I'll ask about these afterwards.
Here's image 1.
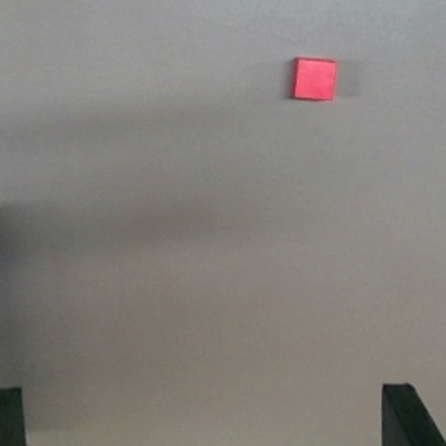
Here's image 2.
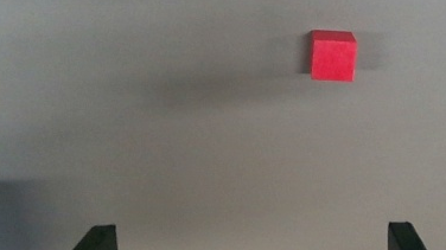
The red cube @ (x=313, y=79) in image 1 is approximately 4.0cm in width.
